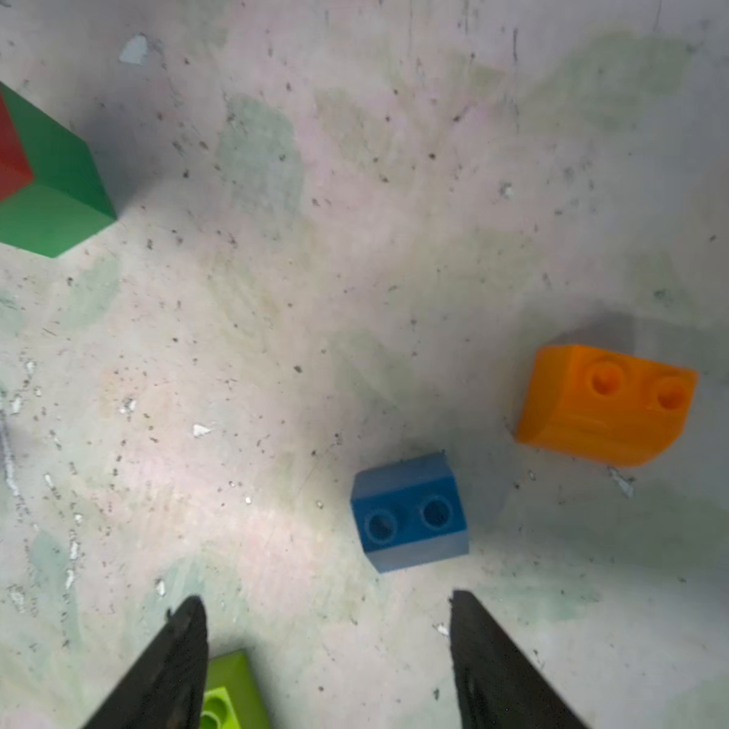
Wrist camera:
Question: what's the side-to-side gap from the fingers to the small orange brick at pixel <605, 404>
A. 7.6cm left
B. 7.6cm right
Answer: B. 7.6cm right

Question: Check whether the end effector's approach axis comes within 5cm of the small dark-blue brick at pixel <410, 513>.
A. Yes
B. No
Answer: A. Yes

Question: Depth reading at the small dark-blue brick at pixel <410, 513>?
A. 54.1cm
B. 12.0cm
C. 25.5cm
Answer: B. 12.0cm

Question: Give the up/down error between the gripper's forward axis and the small orange brick at pixel <605, 404>, measured in the wrist camera view.
A. 3.3cm down
B. 3.3cm up
Answer: B. 3.3cm up

Question: Along the approach direction, how far is the small orange brick at pixel <605, 404> past the fingertips?
A. 6.6cm
B. 3.4cm
C. 13.0cm
Answer: B. 3.4cm

